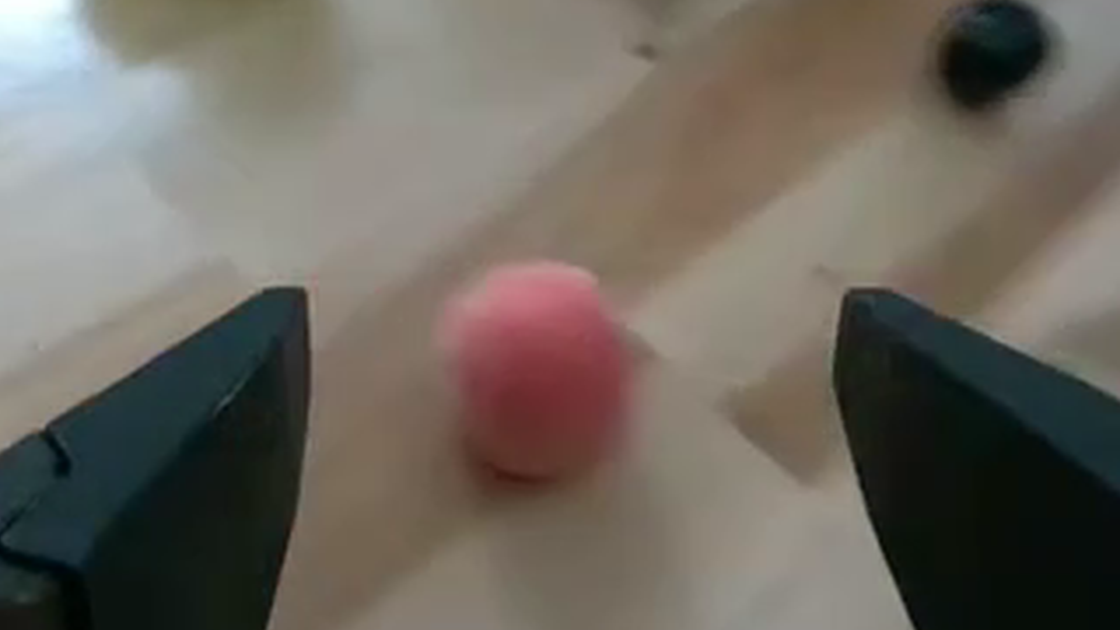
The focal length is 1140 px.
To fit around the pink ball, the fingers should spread 0.028 meters.
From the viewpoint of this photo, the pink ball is 0.168 meters away.
